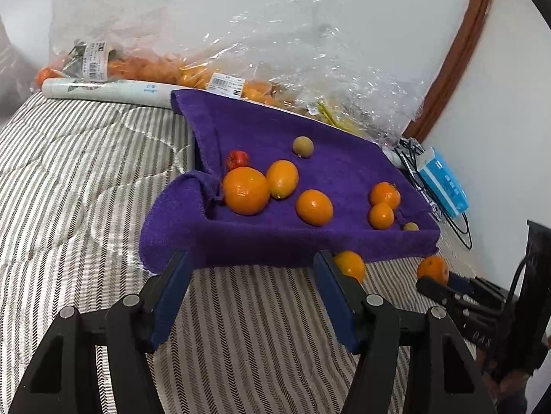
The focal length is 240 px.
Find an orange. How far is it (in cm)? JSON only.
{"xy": [245, 186], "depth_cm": 18.6}
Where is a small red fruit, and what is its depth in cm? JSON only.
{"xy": [238, 158], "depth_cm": 22.2}
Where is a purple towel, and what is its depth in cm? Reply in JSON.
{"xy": [190, 217], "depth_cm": 14.1}
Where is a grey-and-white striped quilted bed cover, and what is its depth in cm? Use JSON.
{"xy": [58, 232], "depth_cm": 12.9}
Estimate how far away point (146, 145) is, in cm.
22.9
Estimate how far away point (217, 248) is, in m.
0.149
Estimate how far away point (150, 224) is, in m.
0.138
